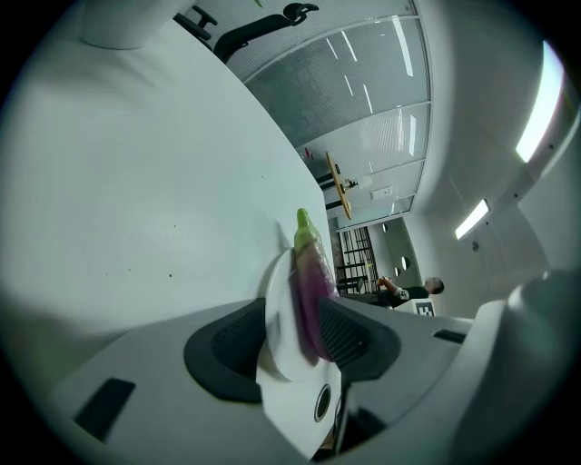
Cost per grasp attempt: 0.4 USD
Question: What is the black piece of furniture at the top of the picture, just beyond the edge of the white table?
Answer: An office chair

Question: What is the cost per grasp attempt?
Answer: The cost per grasp attempt is 0.4 USD.

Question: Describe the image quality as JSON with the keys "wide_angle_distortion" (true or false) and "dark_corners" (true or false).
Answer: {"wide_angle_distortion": true, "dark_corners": true}

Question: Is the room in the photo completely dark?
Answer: No, the room is lit.

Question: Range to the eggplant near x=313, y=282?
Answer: 12.6 cm

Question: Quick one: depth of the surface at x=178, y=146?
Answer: 7.0 cm

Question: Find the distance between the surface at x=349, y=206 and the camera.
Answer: 182.3 cm

